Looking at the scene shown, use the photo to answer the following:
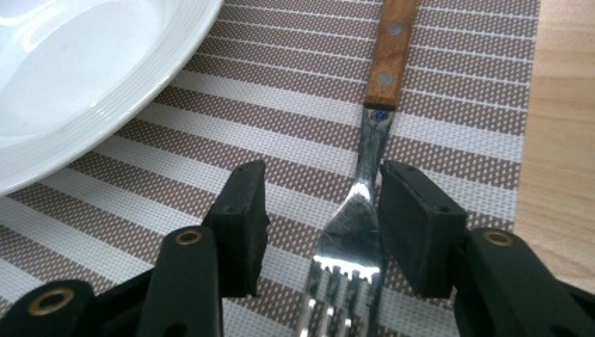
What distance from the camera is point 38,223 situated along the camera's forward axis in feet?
0.425

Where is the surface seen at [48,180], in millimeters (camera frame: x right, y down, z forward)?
(-114, 6, 139)

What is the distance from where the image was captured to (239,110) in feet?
0.447

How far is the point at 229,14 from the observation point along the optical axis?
16.6 cm

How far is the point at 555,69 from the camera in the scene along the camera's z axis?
0.386ft

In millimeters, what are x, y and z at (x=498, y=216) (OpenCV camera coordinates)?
(65, 16, 98)

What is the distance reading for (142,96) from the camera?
106mm

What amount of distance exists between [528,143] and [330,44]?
3.55 inches

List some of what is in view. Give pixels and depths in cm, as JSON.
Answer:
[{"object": "fork", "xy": [365, 174], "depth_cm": 10.3}]

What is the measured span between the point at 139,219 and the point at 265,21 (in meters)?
0.114

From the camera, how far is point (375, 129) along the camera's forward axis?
0.387ft

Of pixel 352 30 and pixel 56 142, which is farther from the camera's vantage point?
pixel 352 30

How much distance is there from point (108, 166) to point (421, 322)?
13.8 centimetres

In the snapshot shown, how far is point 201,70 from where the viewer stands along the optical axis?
0.151 m

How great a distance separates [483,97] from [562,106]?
2.6 cm

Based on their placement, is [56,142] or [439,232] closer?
[439,232]

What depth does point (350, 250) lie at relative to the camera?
0.089 m

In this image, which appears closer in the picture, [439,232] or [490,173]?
[439,232]
